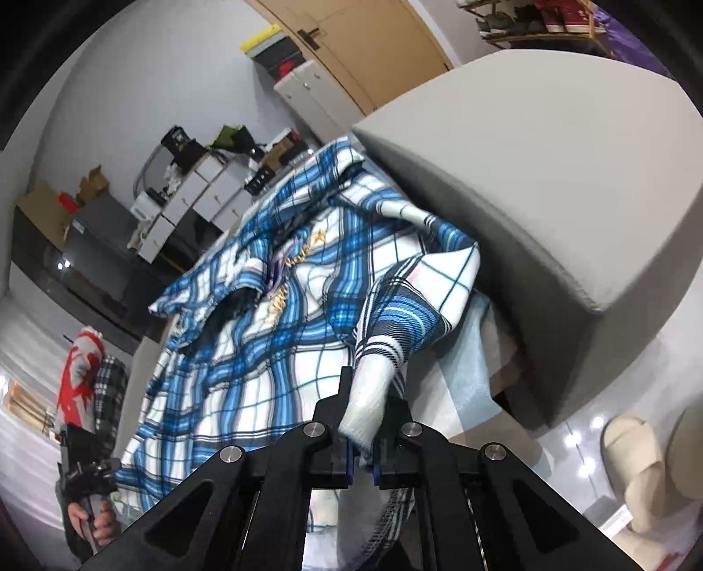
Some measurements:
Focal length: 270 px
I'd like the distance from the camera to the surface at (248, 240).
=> ~343 mm
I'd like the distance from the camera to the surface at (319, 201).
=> ~322 mm
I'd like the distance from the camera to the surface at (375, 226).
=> ~249 mm
